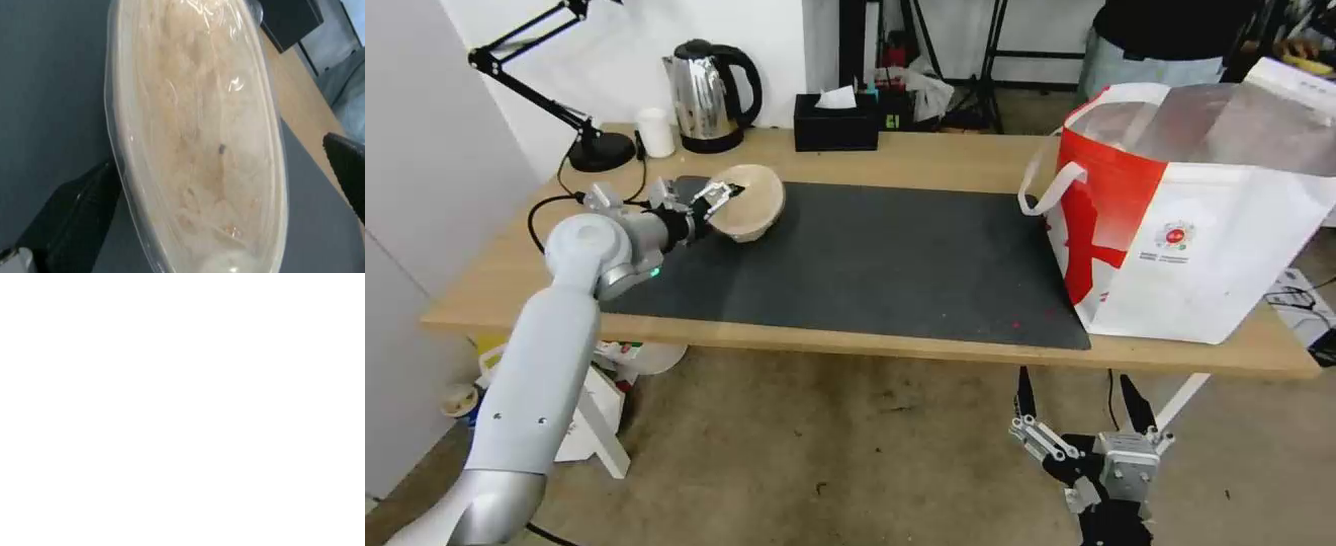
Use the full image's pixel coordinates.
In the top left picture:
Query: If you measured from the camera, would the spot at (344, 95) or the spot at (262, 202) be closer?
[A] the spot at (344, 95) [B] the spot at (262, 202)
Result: [B] the spot at (262, 202)
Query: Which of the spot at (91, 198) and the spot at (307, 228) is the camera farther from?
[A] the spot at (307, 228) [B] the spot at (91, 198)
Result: [A] the spot at (307, 228)
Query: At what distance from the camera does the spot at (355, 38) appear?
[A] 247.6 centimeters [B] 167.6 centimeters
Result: [A] 247.6 centimeters
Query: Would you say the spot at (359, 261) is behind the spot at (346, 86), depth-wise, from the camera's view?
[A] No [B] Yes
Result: [A] No
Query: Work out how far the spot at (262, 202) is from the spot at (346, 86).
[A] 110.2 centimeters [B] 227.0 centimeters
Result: [A] 110.2 centimeters
